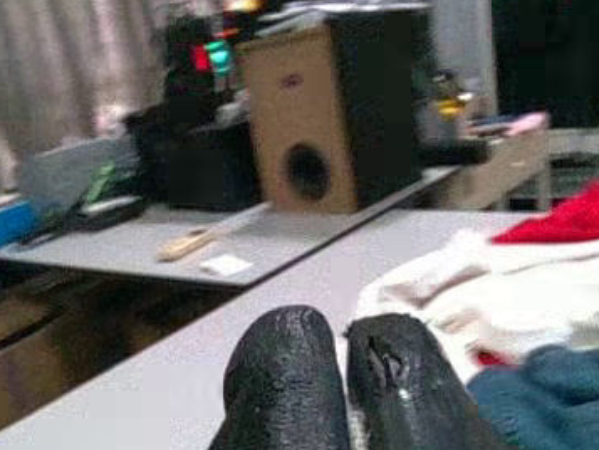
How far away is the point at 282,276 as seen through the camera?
99.9 centimetres

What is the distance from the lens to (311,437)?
64 millimetres

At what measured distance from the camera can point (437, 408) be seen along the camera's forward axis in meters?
0.068

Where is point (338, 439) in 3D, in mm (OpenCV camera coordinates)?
(4, 21, 66)

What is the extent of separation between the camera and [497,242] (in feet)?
2.442

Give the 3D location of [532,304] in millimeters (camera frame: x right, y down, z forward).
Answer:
(209, 73, 611)

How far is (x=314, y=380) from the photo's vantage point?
73 mm

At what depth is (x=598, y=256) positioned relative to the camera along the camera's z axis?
0.642 metres

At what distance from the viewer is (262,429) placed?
6.5 centimetres

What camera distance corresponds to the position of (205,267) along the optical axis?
1076mm

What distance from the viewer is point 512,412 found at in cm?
42.4

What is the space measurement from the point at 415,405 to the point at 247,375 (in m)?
0.019

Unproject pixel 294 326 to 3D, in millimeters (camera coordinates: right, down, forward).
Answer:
(-1, 13, 86)
